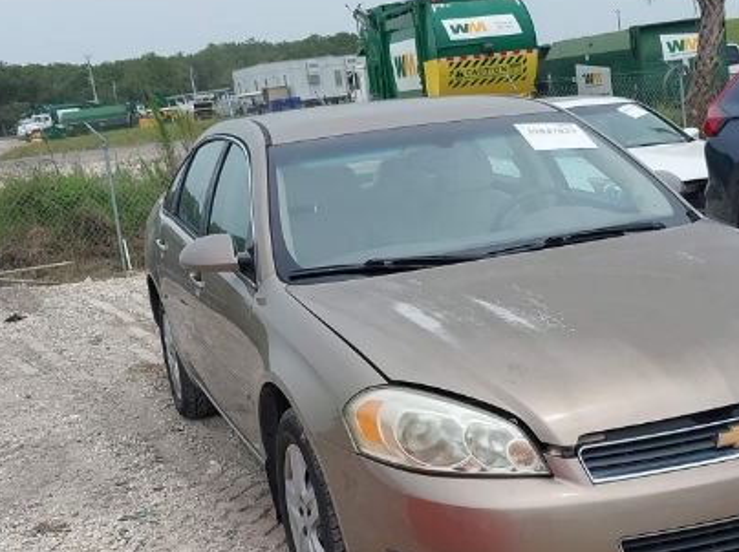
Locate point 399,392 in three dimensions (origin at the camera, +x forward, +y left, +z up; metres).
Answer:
(3.23, -0.08, -0.32)

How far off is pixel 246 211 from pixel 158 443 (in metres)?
2.20

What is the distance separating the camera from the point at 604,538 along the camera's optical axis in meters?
2.93

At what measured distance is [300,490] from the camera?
151 inches

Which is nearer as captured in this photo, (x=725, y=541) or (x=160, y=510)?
(x=725, y=541)

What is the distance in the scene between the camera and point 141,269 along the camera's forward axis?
13957 millimetres

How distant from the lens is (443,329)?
3.45 m

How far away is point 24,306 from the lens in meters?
11.8

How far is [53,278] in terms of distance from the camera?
1390 cm

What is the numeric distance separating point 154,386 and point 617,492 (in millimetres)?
5223

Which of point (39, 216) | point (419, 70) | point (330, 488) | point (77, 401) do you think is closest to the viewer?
point (330, 488)

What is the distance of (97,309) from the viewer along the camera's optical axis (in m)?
11.0

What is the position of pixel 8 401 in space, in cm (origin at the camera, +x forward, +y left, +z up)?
(786, 231, -81)

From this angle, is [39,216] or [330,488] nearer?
[330,488]

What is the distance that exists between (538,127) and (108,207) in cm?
1119

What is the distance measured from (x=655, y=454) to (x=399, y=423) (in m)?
0.69

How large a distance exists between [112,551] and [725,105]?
490 centimetres

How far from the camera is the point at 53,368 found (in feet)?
28.6

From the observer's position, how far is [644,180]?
15.3ft

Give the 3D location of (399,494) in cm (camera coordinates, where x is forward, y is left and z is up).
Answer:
(313, -8, -59)

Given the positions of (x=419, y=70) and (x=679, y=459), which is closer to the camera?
(x=679, y=459)

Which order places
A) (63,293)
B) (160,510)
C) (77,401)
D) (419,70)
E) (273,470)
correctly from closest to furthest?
(273,470)
(160,510)
(77,401)
(63,293)
(419,70)

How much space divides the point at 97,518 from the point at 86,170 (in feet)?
36.3
